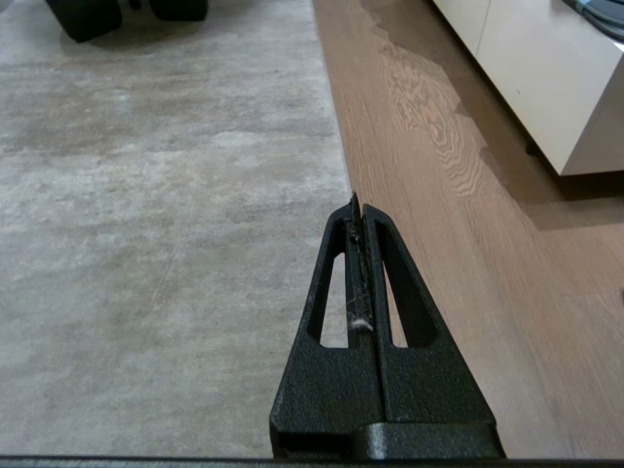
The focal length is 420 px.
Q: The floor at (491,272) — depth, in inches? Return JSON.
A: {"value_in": 35.7}
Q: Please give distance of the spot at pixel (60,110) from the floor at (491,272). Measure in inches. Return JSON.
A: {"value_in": 55.7}
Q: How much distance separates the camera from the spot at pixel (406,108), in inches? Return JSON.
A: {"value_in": 53.0}
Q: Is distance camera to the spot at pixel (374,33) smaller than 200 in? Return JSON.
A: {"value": true}
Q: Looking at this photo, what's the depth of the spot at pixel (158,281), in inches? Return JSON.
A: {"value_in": 36.7}
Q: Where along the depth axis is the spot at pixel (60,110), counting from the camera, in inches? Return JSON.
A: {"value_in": 55.3}
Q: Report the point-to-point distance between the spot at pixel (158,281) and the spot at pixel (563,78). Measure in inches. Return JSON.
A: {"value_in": 39.3}
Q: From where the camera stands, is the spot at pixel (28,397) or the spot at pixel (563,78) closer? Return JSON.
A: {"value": "spot at pixel (28,397)"}
